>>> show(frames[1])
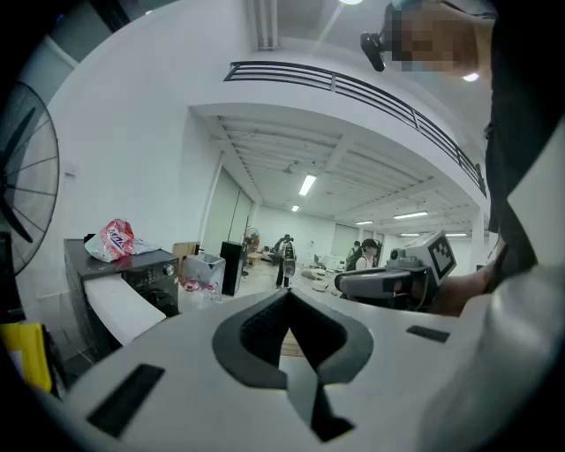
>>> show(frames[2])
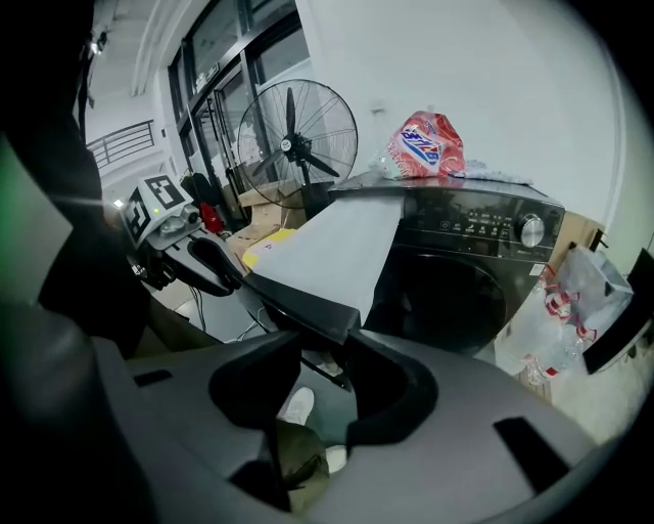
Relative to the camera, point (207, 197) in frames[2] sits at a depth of 2.29 m.
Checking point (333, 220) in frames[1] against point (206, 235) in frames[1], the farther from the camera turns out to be point (333, 220) in frames[1].
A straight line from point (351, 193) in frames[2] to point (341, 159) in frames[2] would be 0.57 m long.
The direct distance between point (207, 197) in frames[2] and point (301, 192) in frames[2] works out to 2.12 m.
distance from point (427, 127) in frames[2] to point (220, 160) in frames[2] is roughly 2.91 m
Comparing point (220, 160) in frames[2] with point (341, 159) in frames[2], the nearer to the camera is point (341, 159) in frames[2].
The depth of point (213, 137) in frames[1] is 1.75 m.
